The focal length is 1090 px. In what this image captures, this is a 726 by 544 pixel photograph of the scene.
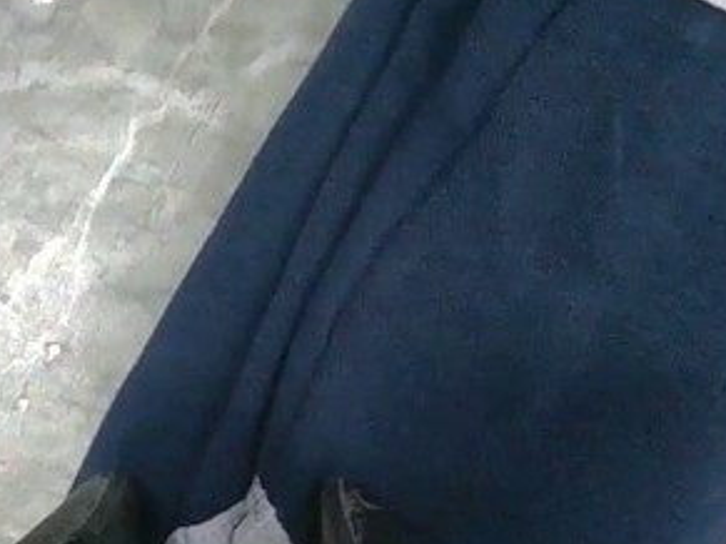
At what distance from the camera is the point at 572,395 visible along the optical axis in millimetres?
142

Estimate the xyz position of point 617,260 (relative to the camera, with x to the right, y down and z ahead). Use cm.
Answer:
(3.1, -0.1, 13.7)

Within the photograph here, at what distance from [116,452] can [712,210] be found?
0.277 feet

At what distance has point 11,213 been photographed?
0.474 feet

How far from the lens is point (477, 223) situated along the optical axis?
13.5 centimetres

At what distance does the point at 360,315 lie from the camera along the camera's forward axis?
0.14 meters

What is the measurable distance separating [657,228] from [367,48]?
41 millimetres

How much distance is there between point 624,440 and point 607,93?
4.5 cm

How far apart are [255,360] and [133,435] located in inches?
0.86

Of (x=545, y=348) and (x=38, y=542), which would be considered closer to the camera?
(x=38, y=542)

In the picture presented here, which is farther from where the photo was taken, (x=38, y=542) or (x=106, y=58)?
(x=106, y=58)

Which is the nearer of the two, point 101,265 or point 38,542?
point 38,542

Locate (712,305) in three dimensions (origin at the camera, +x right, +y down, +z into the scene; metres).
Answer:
(0.043, 0.004, 0.138)

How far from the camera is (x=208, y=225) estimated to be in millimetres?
147

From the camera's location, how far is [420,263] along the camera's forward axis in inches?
5.38

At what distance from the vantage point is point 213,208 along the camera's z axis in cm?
14.7

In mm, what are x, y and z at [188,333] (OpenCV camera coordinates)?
(-24, 8, 144)

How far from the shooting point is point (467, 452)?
143 mm

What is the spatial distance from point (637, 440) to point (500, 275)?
0.096 feet

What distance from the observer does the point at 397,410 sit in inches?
5.56
